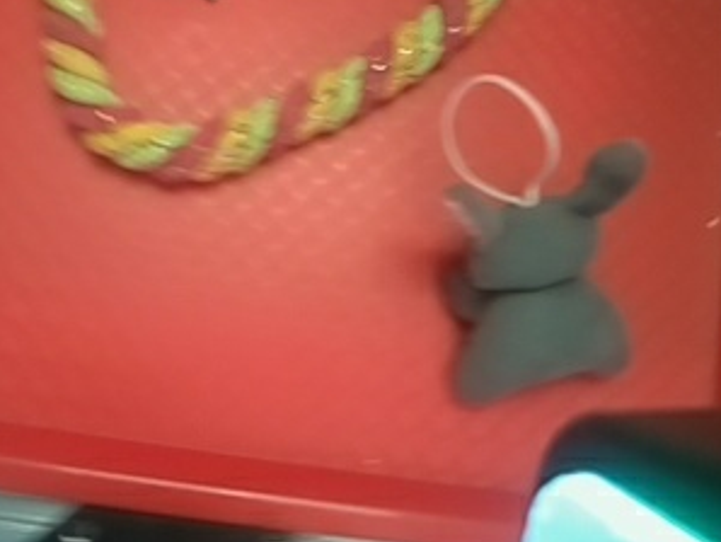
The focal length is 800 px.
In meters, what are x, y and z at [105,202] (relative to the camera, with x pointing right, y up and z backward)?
(-0.081, 0.022, -0.248)

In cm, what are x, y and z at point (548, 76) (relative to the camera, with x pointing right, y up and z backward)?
(6.4, 6.6, -27.7)

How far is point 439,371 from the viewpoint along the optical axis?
26.3 cm

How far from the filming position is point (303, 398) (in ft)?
0.834

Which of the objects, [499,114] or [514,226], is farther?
[499,114]

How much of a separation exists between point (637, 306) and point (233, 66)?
0.155 m

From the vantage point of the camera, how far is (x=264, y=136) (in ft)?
0.795

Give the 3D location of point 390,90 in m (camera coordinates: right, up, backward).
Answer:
(0.010, 0.057, -0.256)

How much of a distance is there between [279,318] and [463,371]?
0.060 metres

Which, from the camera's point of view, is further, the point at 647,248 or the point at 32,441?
the point at 647,248

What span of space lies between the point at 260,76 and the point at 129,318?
0.090 meters

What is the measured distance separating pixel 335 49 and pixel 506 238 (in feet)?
0.287

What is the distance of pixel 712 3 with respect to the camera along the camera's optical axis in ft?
0.954

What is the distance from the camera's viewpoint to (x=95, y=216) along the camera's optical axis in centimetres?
24.7

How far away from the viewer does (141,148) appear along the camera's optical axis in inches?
9.34

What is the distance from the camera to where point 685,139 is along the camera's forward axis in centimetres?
28.5

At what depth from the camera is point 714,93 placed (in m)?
0.288

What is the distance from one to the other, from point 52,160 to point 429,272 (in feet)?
0.417

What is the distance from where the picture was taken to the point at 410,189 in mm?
265

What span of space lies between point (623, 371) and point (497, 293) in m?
0.054
